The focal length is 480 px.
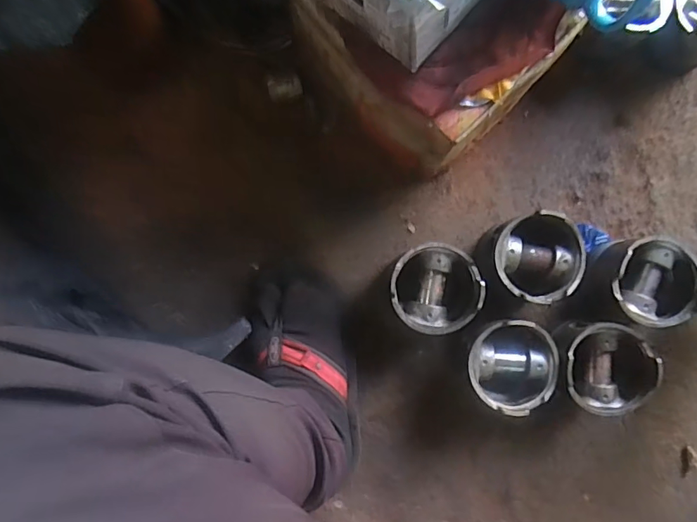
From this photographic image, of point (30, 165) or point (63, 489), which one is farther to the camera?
point (30, 165)

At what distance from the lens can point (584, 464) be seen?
57.1 cm

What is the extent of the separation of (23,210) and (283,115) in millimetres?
326

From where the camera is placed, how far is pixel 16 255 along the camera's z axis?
1.659 ft

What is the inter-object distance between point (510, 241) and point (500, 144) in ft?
0.45

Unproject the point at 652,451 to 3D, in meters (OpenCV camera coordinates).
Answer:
(0.364, 0.228, 0.573)

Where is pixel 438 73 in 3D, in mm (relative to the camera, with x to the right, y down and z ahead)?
(74, -155, 395)

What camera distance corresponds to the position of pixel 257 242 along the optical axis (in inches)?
22.42

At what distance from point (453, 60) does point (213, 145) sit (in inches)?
11.98

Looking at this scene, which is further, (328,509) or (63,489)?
(328,509)

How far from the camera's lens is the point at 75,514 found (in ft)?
0.46

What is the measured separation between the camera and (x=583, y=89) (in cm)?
58.0

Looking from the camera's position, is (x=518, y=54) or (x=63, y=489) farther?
(x=518, y=54)

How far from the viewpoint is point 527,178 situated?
0.58m

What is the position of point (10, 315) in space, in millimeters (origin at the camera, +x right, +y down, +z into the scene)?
(-306, 49, 433)

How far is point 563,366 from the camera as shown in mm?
498

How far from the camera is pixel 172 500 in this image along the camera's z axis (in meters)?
0.16

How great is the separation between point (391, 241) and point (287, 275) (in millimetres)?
130

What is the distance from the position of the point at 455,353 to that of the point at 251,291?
25.2 cm

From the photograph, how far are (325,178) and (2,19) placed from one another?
32.9 cm

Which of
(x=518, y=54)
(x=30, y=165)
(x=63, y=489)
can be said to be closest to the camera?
(x=63, y=489)

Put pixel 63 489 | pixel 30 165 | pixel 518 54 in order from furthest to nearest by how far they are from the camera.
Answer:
pixel 30 165
pixel 518 54
pixel 63 489

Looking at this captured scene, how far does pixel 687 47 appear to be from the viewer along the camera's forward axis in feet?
1.90
